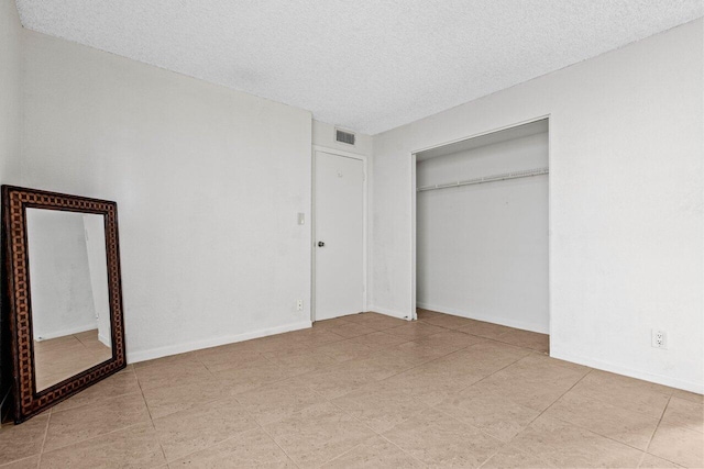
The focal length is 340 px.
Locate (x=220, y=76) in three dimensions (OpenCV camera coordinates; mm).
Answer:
(-1288, -1552, 3352)

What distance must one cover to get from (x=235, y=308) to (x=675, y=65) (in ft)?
14.2

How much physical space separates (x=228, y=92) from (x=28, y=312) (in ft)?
8.44

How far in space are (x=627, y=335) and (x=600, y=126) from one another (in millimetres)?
1753

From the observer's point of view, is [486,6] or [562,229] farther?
[562,229]

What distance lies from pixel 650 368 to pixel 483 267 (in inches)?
84.8

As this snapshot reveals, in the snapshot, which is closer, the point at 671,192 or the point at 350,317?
the point at 671,192

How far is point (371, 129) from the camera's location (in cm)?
492

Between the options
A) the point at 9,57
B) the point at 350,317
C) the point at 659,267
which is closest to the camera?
the point at 9,57

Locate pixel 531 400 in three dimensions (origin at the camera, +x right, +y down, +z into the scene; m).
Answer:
(1.22, 1.13, 2.33)

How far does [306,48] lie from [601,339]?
11.5 feet

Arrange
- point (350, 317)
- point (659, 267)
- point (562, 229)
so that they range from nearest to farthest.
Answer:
point (659, 267) → point (562, 229) → point (350, 317)

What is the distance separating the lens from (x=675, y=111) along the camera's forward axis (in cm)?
256

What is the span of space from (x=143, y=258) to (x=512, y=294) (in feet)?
13.6

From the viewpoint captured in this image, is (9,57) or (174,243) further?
(174,243)

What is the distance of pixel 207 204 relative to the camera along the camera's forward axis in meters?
3.46

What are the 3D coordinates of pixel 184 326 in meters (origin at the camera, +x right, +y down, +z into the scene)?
(-1.62, 0.89, 3.30)

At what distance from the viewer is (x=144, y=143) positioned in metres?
3.11

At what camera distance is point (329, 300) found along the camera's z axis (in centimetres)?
470

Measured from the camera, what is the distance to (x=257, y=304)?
3793mm

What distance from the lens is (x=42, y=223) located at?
2.35 m

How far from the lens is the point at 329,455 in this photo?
5.71 ft

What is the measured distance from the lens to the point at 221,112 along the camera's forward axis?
3.56 metres
